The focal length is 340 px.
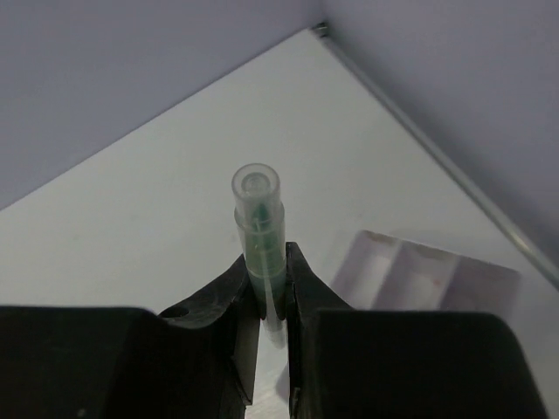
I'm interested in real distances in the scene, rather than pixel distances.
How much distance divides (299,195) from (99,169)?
37.1 centimetres

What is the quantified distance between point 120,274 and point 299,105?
0.377 meters

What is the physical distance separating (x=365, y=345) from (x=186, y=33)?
1.957 feet

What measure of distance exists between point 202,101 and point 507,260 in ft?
1.717

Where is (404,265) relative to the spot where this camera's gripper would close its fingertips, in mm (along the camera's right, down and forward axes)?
(130, 43, 211)

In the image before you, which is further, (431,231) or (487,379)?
(431,231)

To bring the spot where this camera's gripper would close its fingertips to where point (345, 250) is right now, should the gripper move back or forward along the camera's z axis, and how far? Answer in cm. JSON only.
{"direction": "forward", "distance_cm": 28.9}

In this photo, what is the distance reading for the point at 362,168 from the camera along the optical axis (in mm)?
481

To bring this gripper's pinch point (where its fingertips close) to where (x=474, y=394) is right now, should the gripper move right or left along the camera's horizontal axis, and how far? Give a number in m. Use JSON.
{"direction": "right", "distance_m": 0.022}

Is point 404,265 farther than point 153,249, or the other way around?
point 153,249

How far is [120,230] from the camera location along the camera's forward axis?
53.6 cm

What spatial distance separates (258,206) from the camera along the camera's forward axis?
0.094 meters

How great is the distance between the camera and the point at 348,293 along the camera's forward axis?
40.4cm

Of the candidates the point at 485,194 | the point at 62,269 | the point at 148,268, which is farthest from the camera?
the point at 62,269

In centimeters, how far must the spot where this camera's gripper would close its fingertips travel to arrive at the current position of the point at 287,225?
32.3

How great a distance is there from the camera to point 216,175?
1.753 ft

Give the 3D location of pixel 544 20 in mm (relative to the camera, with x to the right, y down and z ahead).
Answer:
(205, -149, 271)

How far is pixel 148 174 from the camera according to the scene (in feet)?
1.865

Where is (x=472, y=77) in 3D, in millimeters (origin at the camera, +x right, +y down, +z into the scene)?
(204, -143, 375)

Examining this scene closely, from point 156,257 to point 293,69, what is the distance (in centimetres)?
38.2

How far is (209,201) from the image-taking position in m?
0.518

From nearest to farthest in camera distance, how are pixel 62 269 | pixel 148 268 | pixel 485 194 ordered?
pixel 485 194, pixel 148 268, pixel 62 269

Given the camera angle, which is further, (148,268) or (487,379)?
(148,268)

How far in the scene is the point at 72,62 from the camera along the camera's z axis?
48.3 cm

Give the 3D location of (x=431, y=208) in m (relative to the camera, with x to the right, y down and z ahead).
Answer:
(0.183, 0.002, 0.434)

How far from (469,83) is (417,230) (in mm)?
180

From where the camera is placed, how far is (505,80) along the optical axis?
13.27 inches
